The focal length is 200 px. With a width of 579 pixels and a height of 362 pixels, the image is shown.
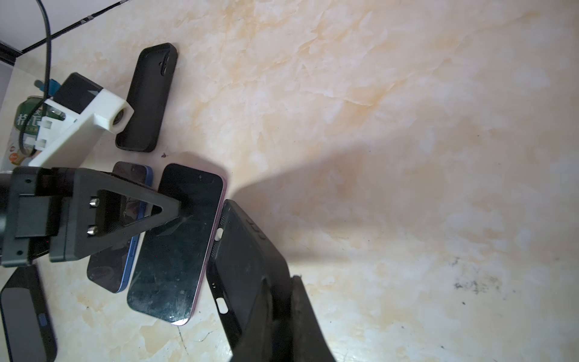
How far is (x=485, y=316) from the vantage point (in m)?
0.14

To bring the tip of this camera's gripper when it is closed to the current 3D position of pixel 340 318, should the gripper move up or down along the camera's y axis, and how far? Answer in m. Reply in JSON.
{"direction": "down", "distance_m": 0.061}

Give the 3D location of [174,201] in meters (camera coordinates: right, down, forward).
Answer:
(-0.111, 0.028, 0.210)

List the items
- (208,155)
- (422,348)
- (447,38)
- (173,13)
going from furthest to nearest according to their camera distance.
(173,13) → (208,155) → (447,38) → (422,348)

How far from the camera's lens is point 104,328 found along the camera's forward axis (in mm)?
245

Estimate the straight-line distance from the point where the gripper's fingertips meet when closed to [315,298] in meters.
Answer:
0.10

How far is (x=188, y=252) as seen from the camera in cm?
21.6

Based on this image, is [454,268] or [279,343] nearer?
[279,343]

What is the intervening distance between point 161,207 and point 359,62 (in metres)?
0.24

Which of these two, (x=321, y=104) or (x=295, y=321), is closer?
(x=295, y=321)

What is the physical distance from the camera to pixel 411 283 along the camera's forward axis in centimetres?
15.3

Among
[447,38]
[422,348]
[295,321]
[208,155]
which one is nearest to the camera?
[295,321]

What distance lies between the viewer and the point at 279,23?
0.24 meters

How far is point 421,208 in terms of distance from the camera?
160 millimetres

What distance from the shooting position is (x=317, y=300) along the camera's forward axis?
0.17 m

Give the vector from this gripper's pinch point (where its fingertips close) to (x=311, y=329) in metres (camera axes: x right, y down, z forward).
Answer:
(0.011, -0.004, -0.030)

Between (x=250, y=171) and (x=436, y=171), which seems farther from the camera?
(x=250, y=171)

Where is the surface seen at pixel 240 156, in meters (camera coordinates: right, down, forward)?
(-0.045, -0.016, 0.225)

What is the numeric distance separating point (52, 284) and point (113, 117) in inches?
11.12

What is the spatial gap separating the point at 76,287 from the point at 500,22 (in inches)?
21.15

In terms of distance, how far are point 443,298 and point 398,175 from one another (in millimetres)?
88

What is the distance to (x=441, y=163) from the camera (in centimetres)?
16.1

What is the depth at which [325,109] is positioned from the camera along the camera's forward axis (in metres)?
0.20

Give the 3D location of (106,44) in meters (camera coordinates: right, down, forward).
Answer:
(-0.317, -0.218, 0.369)

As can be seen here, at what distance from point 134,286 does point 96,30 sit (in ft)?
1.50

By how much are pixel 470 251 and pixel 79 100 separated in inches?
13.40

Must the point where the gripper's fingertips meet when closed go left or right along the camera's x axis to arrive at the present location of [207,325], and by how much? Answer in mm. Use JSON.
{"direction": "left", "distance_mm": 72}
